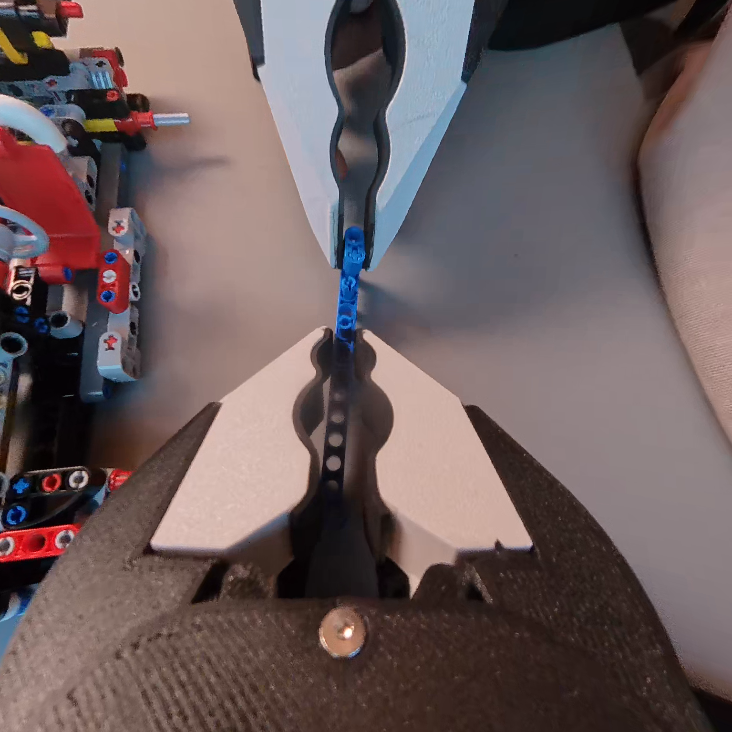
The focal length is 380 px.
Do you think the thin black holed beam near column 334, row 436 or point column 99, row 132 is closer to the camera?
thin black holed beam near column 334, row 436
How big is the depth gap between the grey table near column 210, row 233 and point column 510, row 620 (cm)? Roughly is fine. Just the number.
12
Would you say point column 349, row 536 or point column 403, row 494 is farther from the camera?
point column 349, row 536
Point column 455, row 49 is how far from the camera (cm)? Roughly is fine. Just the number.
12
